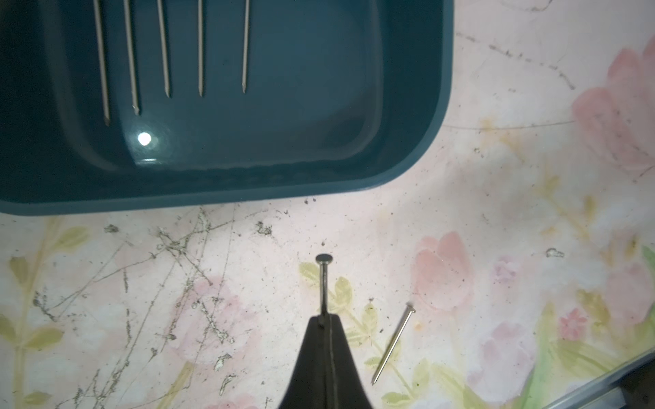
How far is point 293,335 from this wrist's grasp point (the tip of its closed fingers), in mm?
111

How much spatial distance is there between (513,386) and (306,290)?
0.213 m

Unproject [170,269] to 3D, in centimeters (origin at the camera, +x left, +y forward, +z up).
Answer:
(11.8, 17.5, -5.0)

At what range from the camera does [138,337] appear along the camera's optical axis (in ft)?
0.588

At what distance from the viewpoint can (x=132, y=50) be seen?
153mm

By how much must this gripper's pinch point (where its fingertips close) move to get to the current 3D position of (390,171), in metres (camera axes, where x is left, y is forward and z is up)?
(-0.032, 0.017, 0.064)

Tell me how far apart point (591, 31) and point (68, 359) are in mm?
471

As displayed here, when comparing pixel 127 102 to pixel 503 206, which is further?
pixel 503 206

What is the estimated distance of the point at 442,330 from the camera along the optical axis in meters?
0.199

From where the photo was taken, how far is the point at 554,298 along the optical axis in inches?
8.01

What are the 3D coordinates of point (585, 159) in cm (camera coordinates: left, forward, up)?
(-21.7, 19.0, 3.1)

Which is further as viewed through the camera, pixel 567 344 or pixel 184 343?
pixel 567 344

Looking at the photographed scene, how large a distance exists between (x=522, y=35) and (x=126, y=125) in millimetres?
296

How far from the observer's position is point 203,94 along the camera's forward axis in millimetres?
161

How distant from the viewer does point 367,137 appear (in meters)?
0.176

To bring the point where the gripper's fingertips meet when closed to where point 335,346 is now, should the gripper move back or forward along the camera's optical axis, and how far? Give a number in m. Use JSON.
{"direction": "back", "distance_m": 0.019}

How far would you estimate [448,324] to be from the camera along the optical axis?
0.199 metres

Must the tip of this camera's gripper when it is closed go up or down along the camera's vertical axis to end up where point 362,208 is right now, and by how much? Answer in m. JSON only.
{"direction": "up", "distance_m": 0.044}

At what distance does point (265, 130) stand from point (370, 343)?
0.184 m

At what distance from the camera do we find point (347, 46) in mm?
166

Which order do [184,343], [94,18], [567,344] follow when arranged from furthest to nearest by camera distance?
[567,344] > [184,343] > [94,18]

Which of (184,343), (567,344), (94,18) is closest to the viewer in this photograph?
(94,18)

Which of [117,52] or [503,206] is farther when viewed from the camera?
[503,206]

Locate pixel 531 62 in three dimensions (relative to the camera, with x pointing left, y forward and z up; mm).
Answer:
(-161, 177, 100)

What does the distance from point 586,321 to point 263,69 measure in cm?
34.4

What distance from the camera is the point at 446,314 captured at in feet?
0.647

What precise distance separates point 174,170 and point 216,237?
0.178 feet
